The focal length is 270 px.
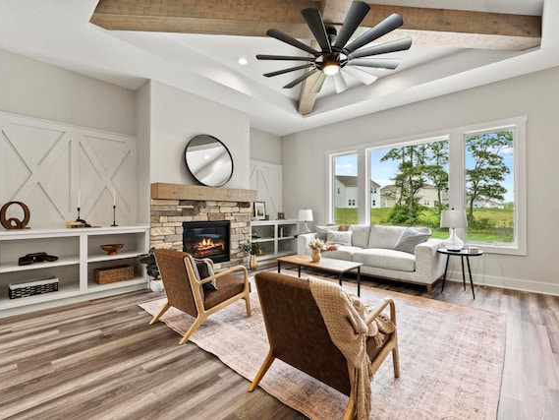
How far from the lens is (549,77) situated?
3663 millimetres

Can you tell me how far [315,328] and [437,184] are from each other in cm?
442

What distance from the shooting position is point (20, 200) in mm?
3684

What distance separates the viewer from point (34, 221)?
12.5ft

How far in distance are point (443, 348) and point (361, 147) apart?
14.0ft

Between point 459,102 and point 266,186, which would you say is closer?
point 459,102

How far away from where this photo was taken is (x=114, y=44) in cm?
346

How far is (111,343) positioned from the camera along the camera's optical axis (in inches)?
100.0

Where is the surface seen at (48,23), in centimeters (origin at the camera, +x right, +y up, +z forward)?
(-244, 198, 303)

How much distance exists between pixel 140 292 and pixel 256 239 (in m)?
2.49

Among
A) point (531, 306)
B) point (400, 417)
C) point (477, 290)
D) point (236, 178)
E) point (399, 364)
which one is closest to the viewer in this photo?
point (400, 417)

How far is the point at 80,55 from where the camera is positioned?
3.65 m

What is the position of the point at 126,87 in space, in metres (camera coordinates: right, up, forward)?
(-2.47, 1.99, 4.57)

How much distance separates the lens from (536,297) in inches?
138

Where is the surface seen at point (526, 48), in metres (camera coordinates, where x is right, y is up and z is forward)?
(3.15, 2.06, 3.33)

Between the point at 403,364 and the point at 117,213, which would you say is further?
the point at 117,213

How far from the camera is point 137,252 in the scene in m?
4.35

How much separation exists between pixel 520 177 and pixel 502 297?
181 centimetres

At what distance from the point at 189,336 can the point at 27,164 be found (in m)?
3.23

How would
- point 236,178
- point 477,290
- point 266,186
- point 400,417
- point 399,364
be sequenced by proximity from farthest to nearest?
point 266,186 → point 236,178 → point 477,290 → point 399,364 → point 400,417

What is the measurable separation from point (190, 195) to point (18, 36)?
8.66 ft

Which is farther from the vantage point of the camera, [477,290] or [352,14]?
[477,290]

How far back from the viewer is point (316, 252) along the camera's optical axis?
396 cm
